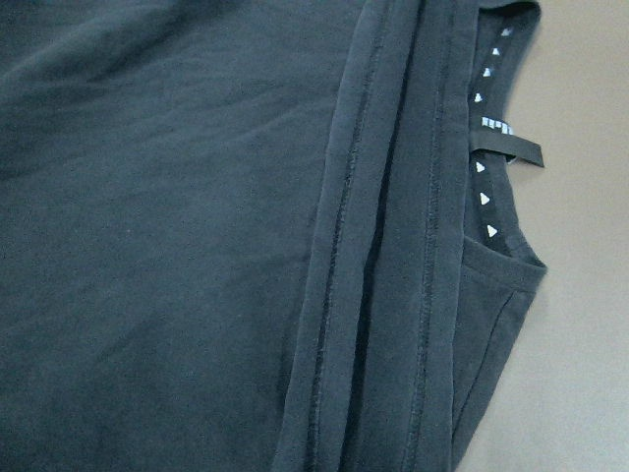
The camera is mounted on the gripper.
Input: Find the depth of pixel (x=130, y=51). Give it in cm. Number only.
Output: 27.3
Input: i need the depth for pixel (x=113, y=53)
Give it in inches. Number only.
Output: 10.6
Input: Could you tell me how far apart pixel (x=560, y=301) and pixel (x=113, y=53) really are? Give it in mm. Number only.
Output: 297
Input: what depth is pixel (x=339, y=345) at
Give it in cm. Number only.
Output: 23.1
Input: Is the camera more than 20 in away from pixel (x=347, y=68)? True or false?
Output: False.
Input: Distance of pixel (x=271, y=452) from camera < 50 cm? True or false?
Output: True.
